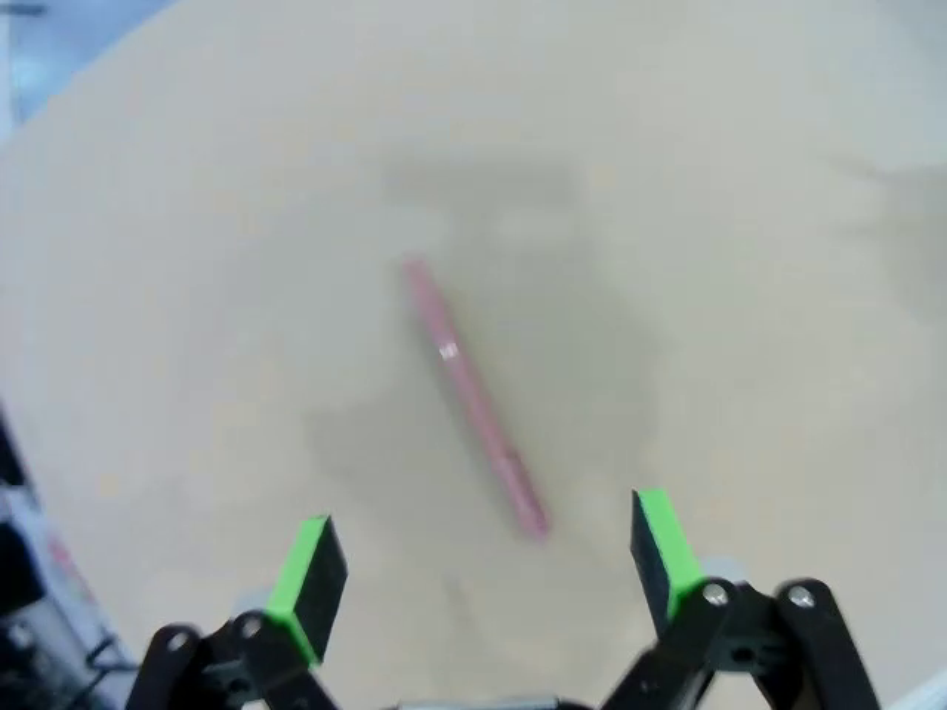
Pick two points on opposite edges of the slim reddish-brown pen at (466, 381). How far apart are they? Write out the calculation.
Real size ~ 14.3 cm
Endpoints: (408, 262), (542, 538)
Apparent size = sqrt((542 - 408)**2 + (538 - 262)**2) = 307 px
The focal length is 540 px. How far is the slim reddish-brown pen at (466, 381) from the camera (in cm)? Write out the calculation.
Depth = focal length * real size / apparent size = 540 * 14.3 / 307 = 25.2 cm
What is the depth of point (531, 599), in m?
0.258
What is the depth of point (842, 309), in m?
0.223
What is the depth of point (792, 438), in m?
0.235
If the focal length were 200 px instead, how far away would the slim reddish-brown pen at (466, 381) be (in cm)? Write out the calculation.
Depth = focal length * real size / apparent size = 200 * 14.3 / 307 = 9.3 cm
